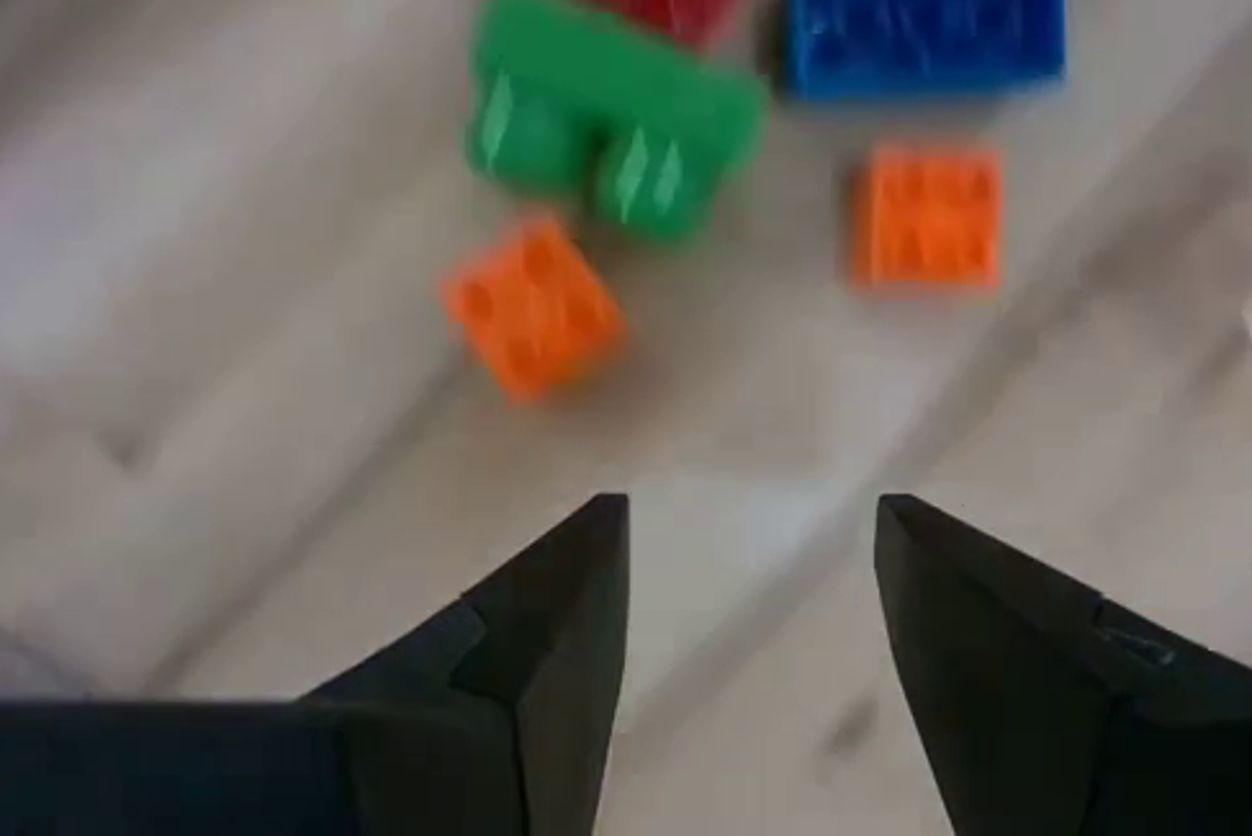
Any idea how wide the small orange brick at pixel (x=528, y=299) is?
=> ~31mm
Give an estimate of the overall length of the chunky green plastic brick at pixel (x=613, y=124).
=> ~59mm
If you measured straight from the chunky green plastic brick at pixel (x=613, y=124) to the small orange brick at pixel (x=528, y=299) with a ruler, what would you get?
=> ~43mm
